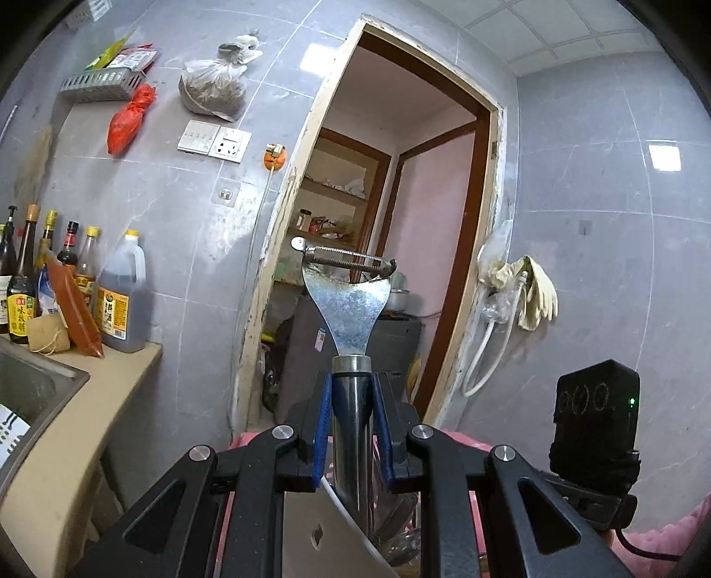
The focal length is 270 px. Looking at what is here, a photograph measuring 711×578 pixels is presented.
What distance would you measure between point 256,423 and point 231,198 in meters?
1.454

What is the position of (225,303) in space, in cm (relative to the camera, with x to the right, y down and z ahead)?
(-29.7, -1.6, 60.6)

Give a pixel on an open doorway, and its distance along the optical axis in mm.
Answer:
(429, 222), 1513 mm

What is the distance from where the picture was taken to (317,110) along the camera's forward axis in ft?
1.977

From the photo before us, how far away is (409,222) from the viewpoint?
5.631ft

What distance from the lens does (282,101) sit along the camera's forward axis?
549mm

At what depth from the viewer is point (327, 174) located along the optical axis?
1986 millimetres

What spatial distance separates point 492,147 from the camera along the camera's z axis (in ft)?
2.977

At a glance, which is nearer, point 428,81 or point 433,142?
point 428,81

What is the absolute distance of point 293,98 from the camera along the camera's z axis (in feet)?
1.829

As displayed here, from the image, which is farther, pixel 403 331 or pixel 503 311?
pixel 403 331

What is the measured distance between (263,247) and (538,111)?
1335mm

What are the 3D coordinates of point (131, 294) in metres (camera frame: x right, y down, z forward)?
(-0.443, -0.032, 0.424)

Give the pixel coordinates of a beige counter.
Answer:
[111, 395]

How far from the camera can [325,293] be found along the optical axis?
0.458 feet

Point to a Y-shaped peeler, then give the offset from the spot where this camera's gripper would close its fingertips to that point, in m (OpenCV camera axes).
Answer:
(348,311), offset (-0.001, -0.034, 0.007)

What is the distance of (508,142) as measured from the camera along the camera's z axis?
89.4 centimetres

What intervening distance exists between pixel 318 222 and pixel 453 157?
1095 millimetres

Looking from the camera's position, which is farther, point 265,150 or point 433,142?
point 433,142

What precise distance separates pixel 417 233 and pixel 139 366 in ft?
5.153
